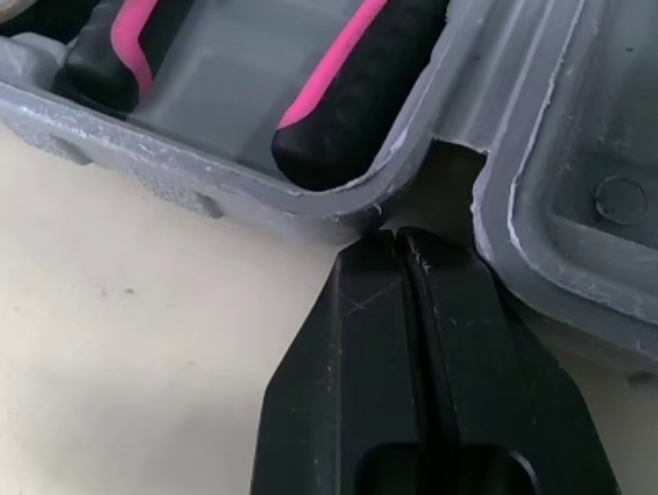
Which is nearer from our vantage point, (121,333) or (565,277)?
(565,277)

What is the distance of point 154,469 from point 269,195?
0.04 meters

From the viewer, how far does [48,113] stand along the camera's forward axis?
0.09 m

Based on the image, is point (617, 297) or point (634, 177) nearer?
point (617, 297)

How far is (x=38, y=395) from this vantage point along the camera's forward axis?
9.6 centimetres

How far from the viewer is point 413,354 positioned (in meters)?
0.07

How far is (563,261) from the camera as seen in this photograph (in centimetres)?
7.2

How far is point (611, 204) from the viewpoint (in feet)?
0.29

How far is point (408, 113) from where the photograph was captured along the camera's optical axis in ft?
0.28

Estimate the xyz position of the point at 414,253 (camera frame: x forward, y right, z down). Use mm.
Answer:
(87, 12, 1)

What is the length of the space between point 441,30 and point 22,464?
3.43 inches

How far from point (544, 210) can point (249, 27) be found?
0.195ft

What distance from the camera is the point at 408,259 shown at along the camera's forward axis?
8.9 centimetres

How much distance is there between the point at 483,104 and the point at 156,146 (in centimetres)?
4.4

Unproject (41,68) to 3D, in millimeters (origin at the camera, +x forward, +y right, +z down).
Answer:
(96, -44, -27)

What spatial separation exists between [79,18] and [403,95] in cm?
6.2

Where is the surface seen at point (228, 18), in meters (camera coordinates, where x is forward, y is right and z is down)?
(0.108, -0.017, -0.039)

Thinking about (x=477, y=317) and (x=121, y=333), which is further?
(x=121, y=333)

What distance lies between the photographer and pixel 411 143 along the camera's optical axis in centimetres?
8.2

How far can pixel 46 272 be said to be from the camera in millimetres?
102
